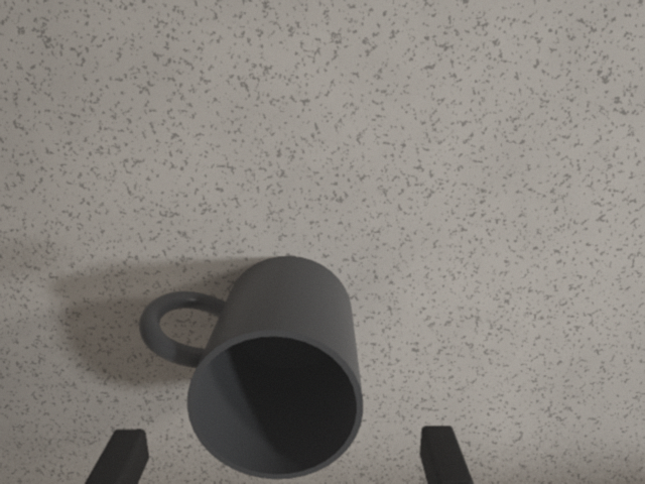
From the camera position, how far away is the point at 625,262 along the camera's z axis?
0.984ft

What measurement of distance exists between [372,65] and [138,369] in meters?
0.241

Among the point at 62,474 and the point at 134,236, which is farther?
the point at 62,474

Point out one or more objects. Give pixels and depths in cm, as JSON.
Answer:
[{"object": "mug", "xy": [270, 380], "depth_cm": 30.4}]

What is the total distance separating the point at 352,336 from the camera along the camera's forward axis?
0.254 metres

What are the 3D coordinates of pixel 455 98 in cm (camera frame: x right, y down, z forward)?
(7.3, -7.9, 27.0)

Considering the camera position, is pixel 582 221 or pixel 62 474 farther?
pixel 62 474

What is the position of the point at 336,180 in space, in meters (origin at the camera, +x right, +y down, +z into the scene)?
(0.008, -0.035, 0.284)

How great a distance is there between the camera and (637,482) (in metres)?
0.353

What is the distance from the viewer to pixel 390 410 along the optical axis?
33.4 centimetres

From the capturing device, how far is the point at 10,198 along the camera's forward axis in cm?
28.8

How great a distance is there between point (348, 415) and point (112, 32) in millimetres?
233

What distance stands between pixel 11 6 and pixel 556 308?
1.169ft

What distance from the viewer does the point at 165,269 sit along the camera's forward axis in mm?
302

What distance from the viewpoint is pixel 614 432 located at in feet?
1.112

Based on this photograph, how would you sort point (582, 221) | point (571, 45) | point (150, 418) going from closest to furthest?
point (571, 45)
point (582, 221)
point (150, 418)

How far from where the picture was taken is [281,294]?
24.4cm

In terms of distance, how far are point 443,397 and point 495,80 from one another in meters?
0.204
